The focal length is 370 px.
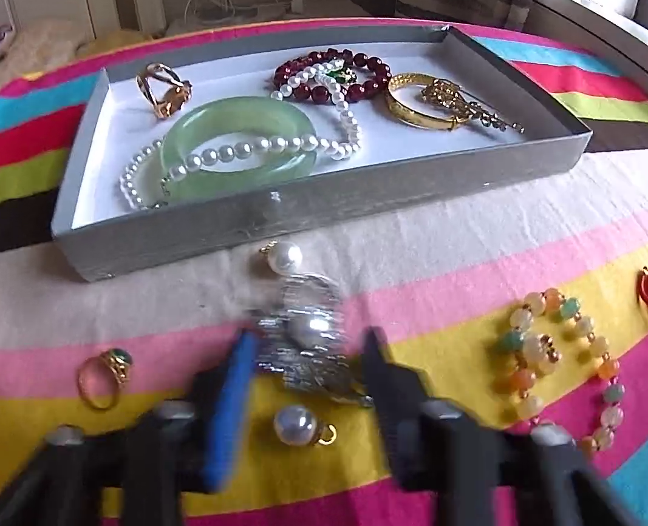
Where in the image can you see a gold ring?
(161,91)

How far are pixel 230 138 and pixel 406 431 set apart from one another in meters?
0.172

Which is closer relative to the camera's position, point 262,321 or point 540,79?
point 262,321

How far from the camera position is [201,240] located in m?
0.145

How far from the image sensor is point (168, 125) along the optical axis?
20.8 centimetres

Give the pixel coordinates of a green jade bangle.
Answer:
(188, 134)

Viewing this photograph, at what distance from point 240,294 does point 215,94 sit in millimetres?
159

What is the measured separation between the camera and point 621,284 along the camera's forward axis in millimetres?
151

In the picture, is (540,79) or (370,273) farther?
(540,79)

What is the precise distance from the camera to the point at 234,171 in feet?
0.500

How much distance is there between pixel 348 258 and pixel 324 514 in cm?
9.9

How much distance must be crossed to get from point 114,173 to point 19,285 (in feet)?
0.267

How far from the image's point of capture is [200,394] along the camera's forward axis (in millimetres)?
86

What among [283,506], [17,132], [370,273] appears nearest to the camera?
[283,506]

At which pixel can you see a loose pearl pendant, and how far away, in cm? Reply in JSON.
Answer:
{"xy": [285, 256], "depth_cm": 14.7}

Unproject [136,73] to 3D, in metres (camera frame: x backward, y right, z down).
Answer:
(-0.219, -0.133, -0.135)

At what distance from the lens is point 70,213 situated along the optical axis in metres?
0.133

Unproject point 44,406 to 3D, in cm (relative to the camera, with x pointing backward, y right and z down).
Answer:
(-10.8, -10.7, 5.8)

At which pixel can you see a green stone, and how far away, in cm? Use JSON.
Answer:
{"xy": [106, 374], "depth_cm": 11.9}

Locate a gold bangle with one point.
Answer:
(410, 107)

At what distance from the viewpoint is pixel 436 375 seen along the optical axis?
127 millimetres

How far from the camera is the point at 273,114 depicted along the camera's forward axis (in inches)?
7.31

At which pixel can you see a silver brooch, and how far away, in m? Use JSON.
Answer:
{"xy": [310, 334], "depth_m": 0.123}
